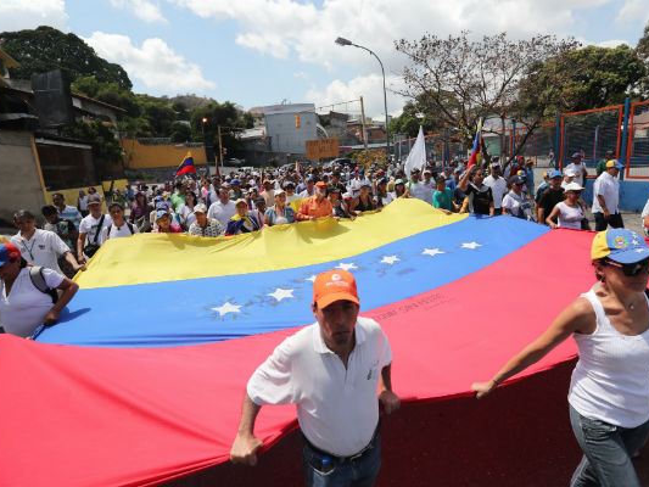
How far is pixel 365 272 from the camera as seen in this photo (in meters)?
5.33

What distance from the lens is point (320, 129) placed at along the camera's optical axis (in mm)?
71889

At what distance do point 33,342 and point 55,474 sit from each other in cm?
108

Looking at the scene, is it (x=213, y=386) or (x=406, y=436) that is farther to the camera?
(x=406, y=436)

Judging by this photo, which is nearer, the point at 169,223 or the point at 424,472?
the point at 424,472

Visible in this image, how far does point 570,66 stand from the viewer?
13.8 meters

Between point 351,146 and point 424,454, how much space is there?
7276cm

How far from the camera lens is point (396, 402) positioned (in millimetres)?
2196

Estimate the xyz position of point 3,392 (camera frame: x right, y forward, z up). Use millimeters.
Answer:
(-1843, 2374, -858)

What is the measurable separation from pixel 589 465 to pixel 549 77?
48.9 ft

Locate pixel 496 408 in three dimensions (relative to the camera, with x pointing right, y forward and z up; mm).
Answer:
(1657, 3711, -1589)

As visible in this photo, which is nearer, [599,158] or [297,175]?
[599,158]

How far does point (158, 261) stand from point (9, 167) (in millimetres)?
16461

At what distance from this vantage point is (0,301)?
150 inches

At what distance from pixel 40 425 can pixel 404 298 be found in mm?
3329

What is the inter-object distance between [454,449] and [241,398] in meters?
1.91

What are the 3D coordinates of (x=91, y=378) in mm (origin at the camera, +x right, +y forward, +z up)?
(-1463, 2575, -850)

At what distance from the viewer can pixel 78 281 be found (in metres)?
5.14

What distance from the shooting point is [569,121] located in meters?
13.9

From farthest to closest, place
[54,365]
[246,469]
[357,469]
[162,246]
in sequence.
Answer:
1. [162,246]
2. [246,469]
3. [54,365]
4. [357,469]

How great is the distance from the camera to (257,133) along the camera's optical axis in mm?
67916

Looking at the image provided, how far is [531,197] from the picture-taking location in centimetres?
1522

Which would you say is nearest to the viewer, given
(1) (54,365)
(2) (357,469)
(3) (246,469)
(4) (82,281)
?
(2) (357,469)
